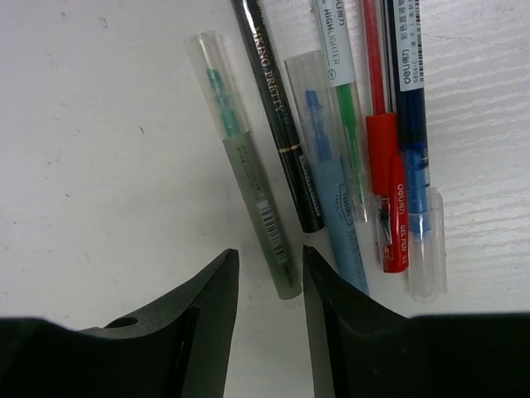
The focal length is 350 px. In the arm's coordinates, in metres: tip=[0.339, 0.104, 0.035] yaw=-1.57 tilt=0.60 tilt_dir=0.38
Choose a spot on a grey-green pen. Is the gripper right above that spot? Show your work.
Grey-green pen: pixel (254, 199)
Going straight down, the gripper lands at: (273, 250)
Error right in the picture ≈ -0.007 m
Error up in the picture ≈ 0.023 m
Picture right, in the arm's axes = (cos(yaw), sin(yaw)) = (cos(-1.57), sin(-1.57)) = (0.001, -1.000)
Picture up, in the arm's axes = (-sin(yaw), cos(yaw)) = (1.000, 0.001)
Move = error right × picture right + error up × picture up = -0.007 × (0.001, -1.000) + 0.023 × (1.000, 0.001) = (0.023, 0.007) m
New position = tip + move = (0.339, 0.104) + (0.023, 0.007) = (0.362, 0.111) m
Distance to move = √(0.023² + 0.007²) = 0.024 m
Lined up (within 0.02 m)? 0.024 ≥ 0.02, so no
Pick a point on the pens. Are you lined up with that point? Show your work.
Pens: pixel (351, 137)
Going straight down, the gripper lands at: (273, 250)
Error right in the picture ≈ 0.032 m
Error up in the picture ≈ 0.049 m
Picture right, in the arm's axes = (cos(yaw), sin(yaw)) = (cos(-1.57), sin(-1.57)) = (0.001, -1.000)
Picture up, in the arm's axes = (-sin(yaw), cos(yaw)) = (1.000, 0.001)
Move = error right × picture right + error up × picture up = 0.032 × (0.001, -1.000) + 0.049 × (1.000, 0.001) = (0.049, -0.032) m
New position = tip + move = (0.339, 0.104) + (0.049, -0.032) = (0.388, 0.072) m
Distance to move = √(0.049² + (-0.032)²) = 0.059 m
Lined up (within 0.02 m)? 0.059 ≥ 0.02, so no
